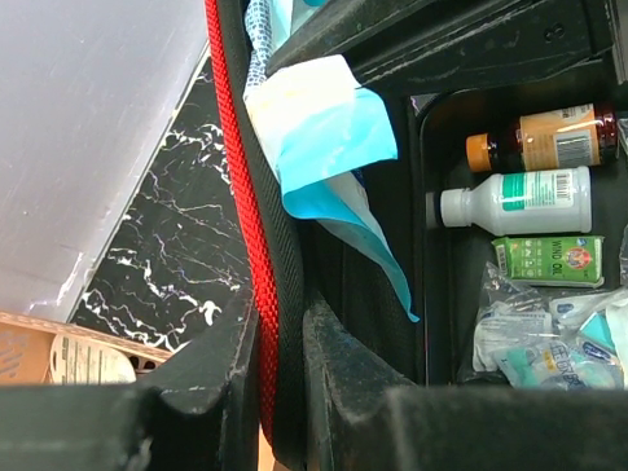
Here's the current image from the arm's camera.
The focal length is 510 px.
- Range to the spot at pixel (x=152, y=357)?
[A] 225 millimeters
[B] 1069 millimeters
[C] 490 millimeters
- C
- Range to the spot at pixel (x=207, y=172)?
[A] 563 millimeters
[B] 901 millimeters
- A
- Range to the spot at pixel (x=604, y=238)?
[A] 352 millimeters
[B] 769 millimeters
[C] 161 millimeters
- A
- Range to the spot at pixel (x=519, y=395)?
[A] 113 millimeters
[B] 19 millimeters
[C] 63 millimeters
[D] 35 millimeters
- D
- Range to the spot at pixel (x=65, y=219)?
[A] 1105 millimeters
[B] 574 millimeters
- B
